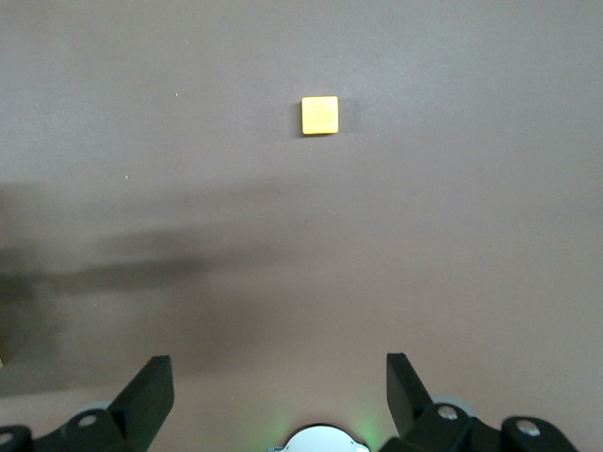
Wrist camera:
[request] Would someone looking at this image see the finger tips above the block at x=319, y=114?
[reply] no
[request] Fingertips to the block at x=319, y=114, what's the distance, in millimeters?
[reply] approx 420 millimeters
